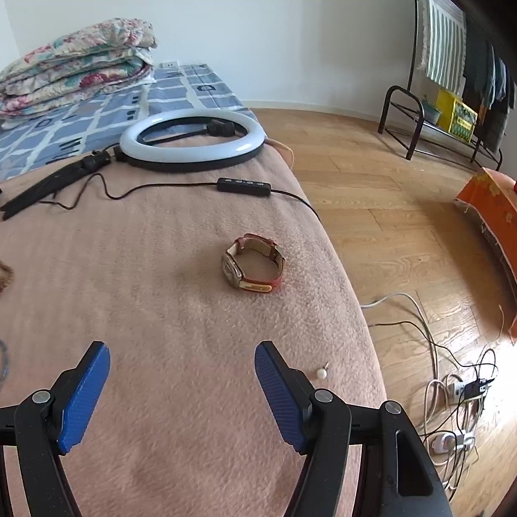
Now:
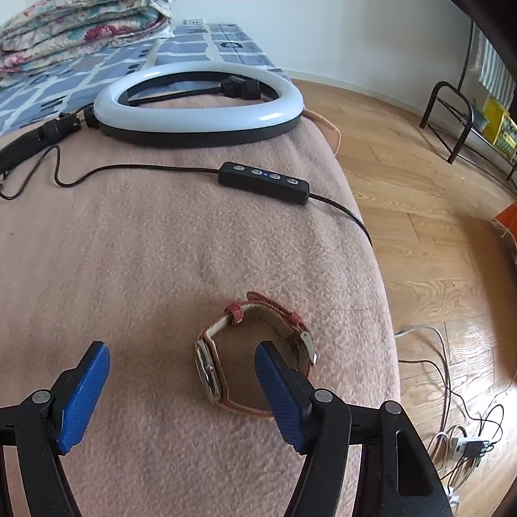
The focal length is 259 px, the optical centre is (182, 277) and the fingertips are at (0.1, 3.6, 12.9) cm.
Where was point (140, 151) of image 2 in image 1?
[163, 175]
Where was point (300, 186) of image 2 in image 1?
[265, 186]
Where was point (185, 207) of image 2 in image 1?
[200, 203]
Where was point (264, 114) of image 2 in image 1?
[239, 146]
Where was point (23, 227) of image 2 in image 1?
[87, 225]
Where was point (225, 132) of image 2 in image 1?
[215, 160]
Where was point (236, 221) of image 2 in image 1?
[231, 207]
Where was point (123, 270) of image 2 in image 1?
[172, 237]
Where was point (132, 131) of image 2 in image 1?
[154, 162]
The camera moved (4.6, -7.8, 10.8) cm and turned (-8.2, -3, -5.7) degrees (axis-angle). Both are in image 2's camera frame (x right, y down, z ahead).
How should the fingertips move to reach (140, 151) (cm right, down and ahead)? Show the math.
In image 1: (163, 175)
Lens distortion: significant, but it mostly cancels in the depth
With the camera's turn undone = (163, 175) rotated by (8.2, 3, 5.7) degrees = (189, 129)
Disparity in x = 189 - 140 = 49 px
Pixels from centre = 189 - 182 = 7 px
Depth = (focal length · move right - pixels from centre · move ahead) / disparity = (259 · 4.6 - 7 · 10.8) / 49 = (1191.4 - 75.6) / 49 = 1115.8 / 49 = 22.8 cm
Right of the camera ≈ -4.0 cm
Down from the camera ≈ -12.3 cm
From the fingertips = (right, down, depth) - fingertips = (-4.0, -12.3, 22.8) - (0.1, 3.6, 12.9) = (-4.1, -15.9, 9.9) cm
Between the fingers? no
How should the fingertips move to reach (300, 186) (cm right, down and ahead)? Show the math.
In image 1: (265, 186)
Lens distortion: too large to triangulate
Depth by eye ≈ 16.7 cm
Right of the camera ≈ 8.7 cm
Down from the camera ≈ -6.7 cm
From the fingertips = (right, down, depth) - fingertips = (8.7, -6.7, 16.7) - (0.1, 3.6, 12.9) = (8.6, -10.3, 3.8) cm
Between the fingers? no
